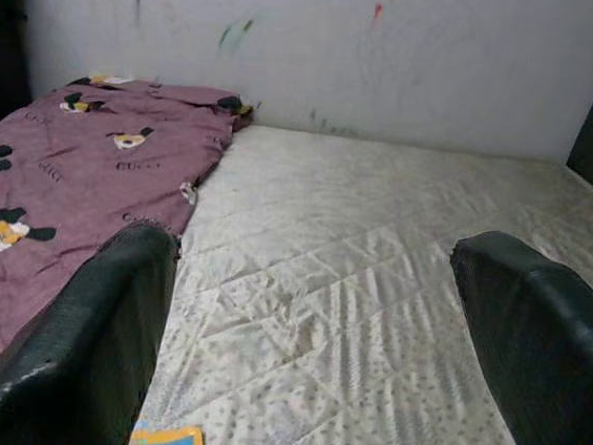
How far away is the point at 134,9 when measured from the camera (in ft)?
4.345

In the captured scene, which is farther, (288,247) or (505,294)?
(288,247)

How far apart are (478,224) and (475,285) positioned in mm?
1001

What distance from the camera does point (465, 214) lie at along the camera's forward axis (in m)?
1.050

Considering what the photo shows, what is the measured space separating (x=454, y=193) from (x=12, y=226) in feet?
3.357

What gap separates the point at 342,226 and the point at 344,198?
136mm

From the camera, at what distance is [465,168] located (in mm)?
1319

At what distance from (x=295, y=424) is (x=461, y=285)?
464 mm

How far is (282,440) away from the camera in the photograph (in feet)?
1.596

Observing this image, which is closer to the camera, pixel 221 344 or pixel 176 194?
pixel 221 344

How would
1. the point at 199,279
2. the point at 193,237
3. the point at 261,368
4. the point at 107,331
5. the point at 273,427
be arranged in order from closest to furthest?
the point at 107,331, the point at 273,427, the point at 261,368, the point at 199,279, the point at 193,237

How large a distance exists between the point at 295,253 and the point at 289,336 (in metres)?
0.216

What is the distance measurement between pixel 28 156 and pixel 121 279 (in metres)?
1.107

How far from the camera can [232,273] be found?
2.425ft

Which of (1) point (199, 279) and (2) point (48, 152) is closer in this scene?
(1) point (199, 279)

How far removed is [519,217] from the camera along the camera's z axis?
1.071 m

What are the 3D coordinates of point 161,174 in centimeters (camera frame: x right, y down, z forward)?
(-31.1, -11.0, 96.9)

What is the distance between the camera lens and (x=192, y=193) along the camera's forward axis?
93.6 centimetres

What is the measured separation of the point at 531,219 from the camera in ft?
3.503

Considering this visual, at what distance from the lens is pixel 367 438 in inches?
19.78

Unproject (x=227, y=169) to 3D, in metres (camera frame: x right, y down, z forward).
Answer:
(-0.181, -0.139, 1.107)

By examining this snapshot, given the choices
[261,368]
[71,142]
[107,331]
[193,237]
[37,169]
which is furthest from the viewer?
[71,142]

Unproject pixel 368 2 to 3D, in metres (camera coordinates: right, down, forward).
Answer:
(0.217, -0.660, 1.282)
